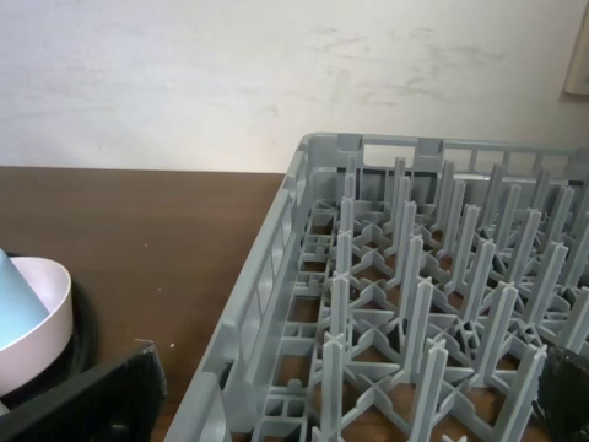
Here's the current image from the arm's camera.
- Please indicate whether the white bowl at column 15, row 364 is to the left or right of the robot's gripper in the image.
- left
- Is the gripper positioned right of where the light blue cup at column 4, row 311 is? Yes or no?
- yes
